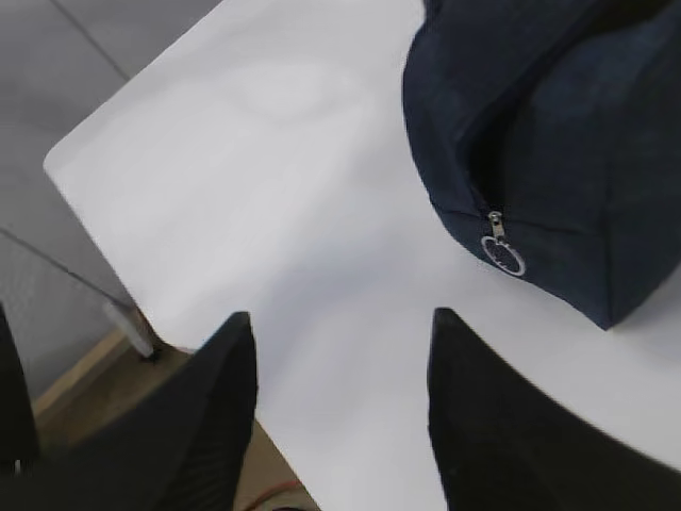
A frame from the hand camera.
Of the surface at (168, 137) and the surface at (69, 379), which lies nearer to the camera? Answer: The surface at (168, 137)
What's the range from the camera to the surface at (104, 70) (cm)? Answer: 98.3 centimeters
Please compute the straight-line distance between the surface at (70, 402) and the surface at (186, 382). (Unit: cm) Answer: 151.7 centimeters
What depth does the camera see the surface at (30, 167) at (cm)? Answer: 97.5 centimeters
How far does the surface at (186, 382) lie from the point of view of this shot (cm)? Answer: 8.8 centimeters
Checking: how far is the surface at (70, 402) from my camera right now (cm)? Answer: 137.7 centimeters
